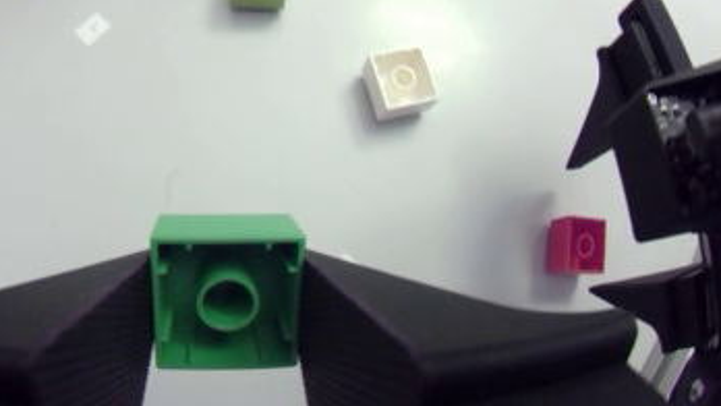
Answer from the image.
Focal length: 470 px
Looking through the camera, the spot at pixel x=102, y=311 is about 2.4 inches away.
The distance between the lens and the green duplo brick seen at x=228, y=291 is 4.0 inches.
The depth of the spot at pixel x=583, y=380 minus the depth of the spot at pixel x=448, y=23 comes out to -8.8 inches.
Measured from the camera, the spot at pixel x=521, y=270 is 10.4 inches away.
